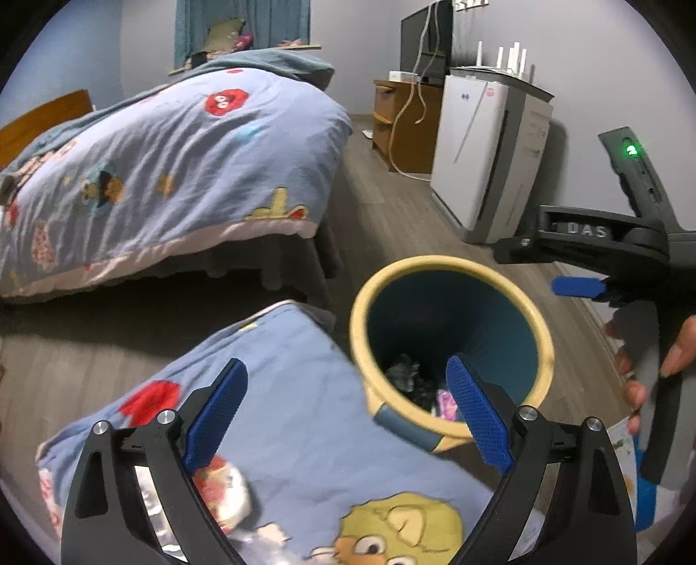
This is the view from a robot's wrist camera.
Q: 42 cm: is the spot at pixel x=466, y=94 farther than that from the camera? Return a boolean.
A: true
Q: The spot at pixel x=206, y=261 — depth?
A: roughly 46.9 cm
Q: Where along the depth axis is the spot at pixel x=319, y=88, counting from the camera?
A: roughly 49.4 cm
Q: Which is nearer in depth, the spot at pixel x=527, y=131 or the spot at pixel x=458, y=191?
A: the spot at pixel x=527, y=131
